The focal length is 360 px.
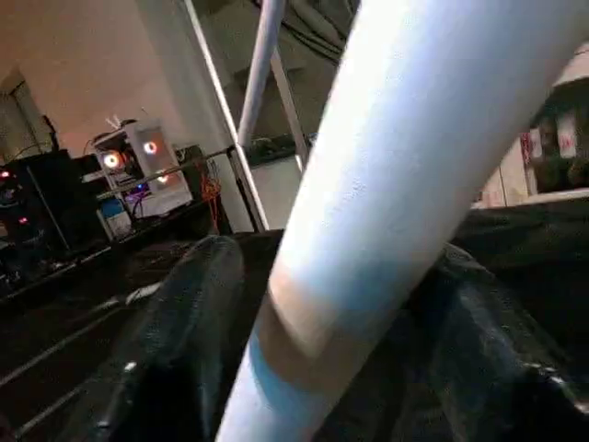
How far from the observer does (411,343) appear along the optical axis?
327mm

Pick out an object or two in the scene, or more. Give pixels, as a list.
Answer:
- leg (386, 203)
